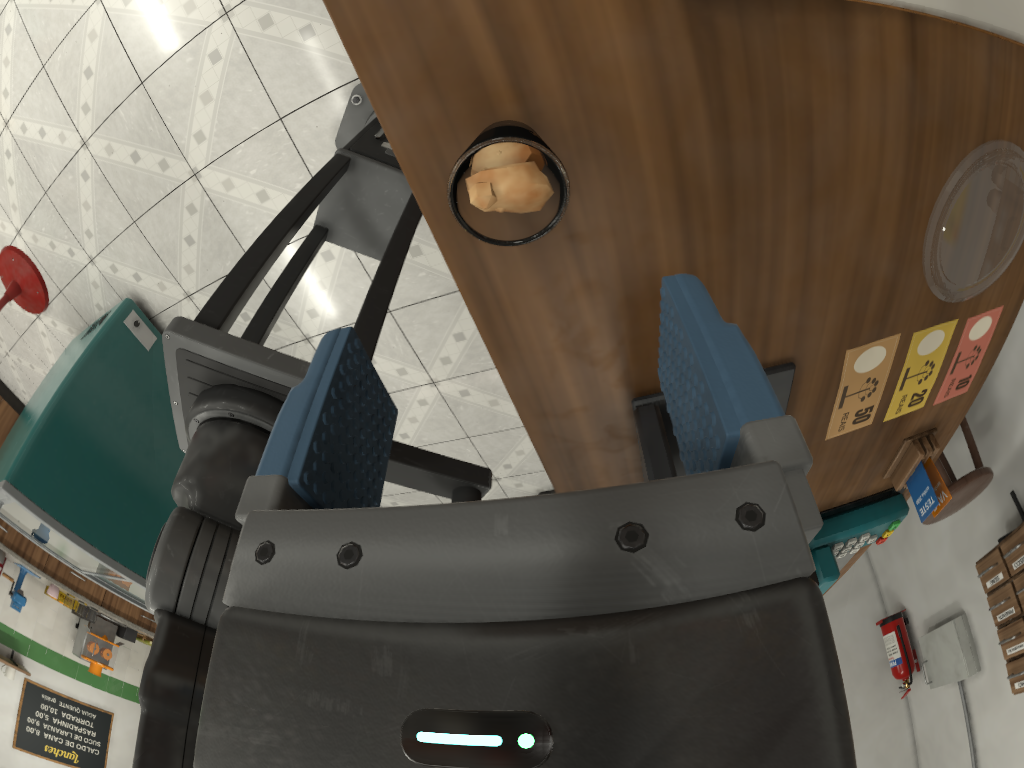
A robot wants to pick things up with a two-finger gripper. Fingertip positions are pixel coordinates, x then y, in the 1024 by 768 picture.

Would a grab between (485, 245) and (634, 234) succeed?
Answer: No

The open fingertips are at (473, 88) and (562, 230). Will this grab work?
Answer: Yes

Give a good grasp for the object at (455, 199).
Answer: [[430, 170], [585, 171]]

